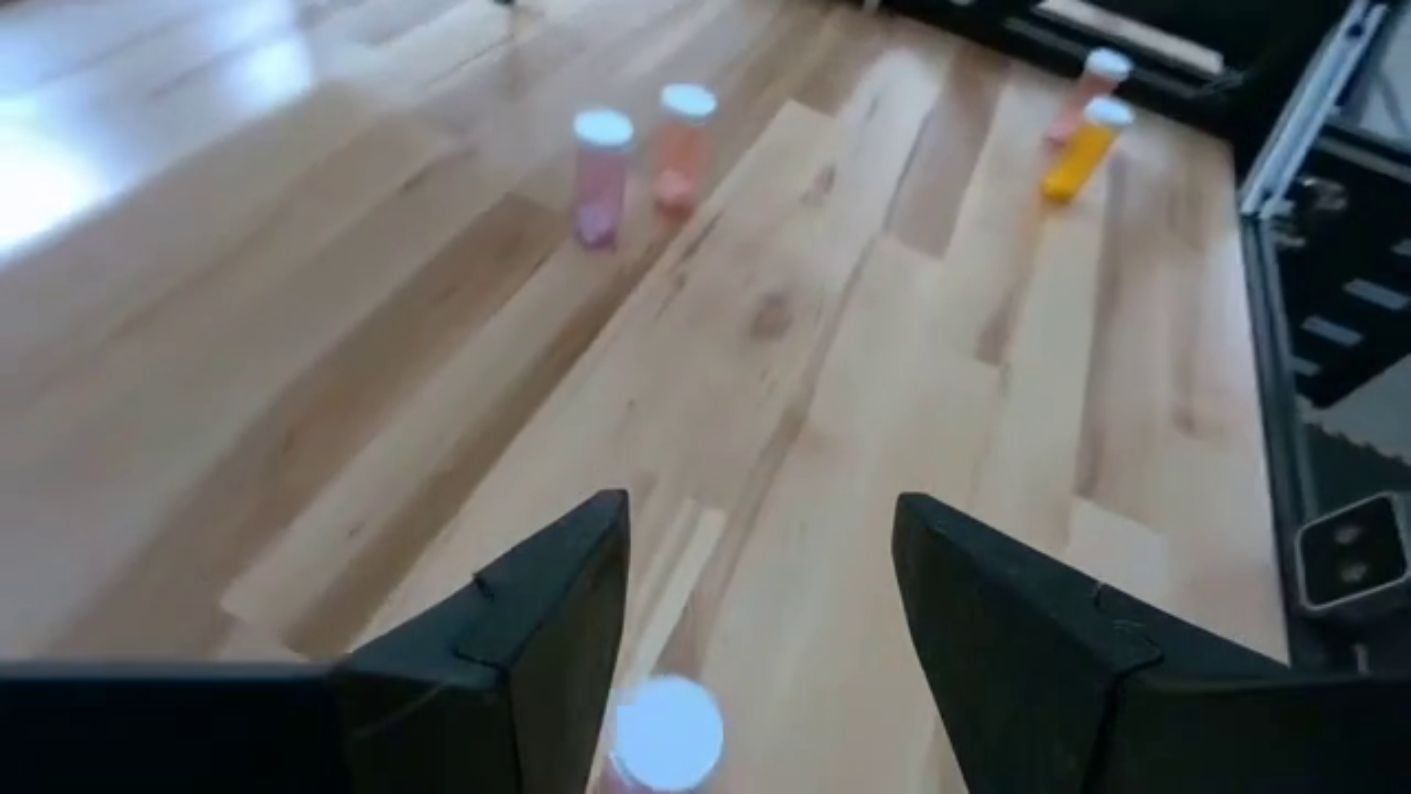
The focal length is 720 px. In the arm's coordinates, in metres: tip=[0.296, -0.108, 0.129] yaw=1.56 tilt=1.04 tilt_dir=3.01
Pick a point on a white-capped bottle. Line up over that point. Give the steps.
White-capped bottle: at (660, 733)
Where the gripper would land: (685, 694)
Gap right in the image ≈ -0.006 m
Gap up in the image ≈ -0.009 m
Image right, in the arm's axes = (cos(yaw), sin(yaw)) = (cos(1.56), sin(1.56)) = (0.011, 1.000)
Image up, in the arm's axes = (-sin(yaw), cos(yaw)) = (-1.000, 0.011)
Move = gap right × image right + gap up × image up = -0.006 × (0.011, 1.000) + (-0.009) × (-1.000, 0.011) = (0.009, -0.006) m
Target = tip + move = (0.296, -0.108) + (0.009, -0.006) = (0.305, -0.114) m
Length of the move = √(0.009² + (-0.006)²) = 0.011 m
Lined up already (within 0.02 m)? 0.011 < 0.02, so yes
